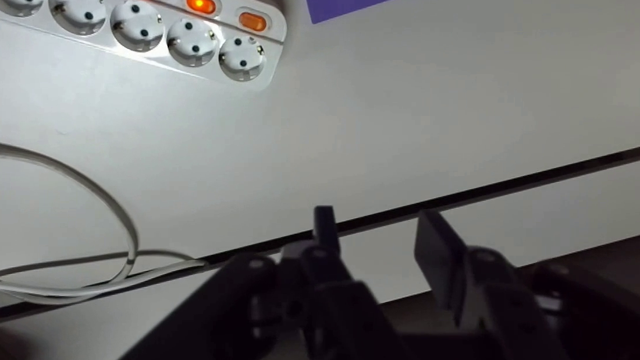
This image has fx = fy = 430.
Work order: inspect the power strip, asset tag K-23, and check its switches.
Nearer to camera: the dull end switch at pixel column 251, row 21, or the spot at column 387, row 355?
spot at column 387, row 355
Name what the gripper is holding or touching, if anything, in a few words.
Nothing that can be seen
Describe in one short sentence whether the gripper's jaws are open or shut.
The gripper's jaws are open.
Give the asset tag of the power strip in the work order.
K-23
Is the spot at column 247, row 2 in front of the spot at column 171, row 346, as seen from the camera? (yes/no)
no
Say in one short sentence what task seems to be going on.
The task isn't clear, but the gripper is over a pale surface with a power strip on it.
